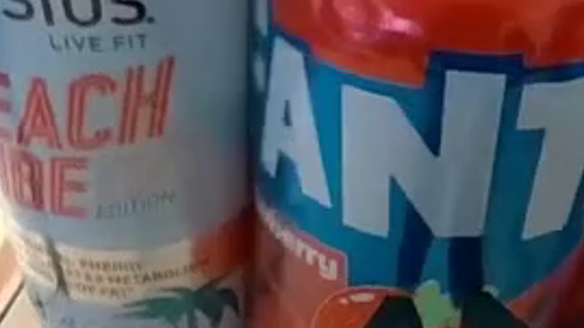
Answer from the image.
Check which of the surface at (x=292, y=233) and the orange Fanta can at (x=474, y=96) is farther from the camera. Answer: The surface at (x=292, y=233).
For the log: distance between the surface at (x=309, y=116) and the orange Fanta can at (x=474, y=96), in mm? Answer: About 25 millimeters.
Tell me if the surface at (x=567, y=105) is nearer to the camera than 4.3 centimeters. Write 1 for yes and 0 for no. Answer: 0
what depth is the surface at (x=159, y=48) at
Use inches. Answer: About 4.4 inches.
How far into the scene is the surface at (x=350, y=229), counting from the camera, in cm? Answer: About 10.9 centimeters.
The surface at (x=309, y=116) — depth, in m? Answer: About 0.103 meters.
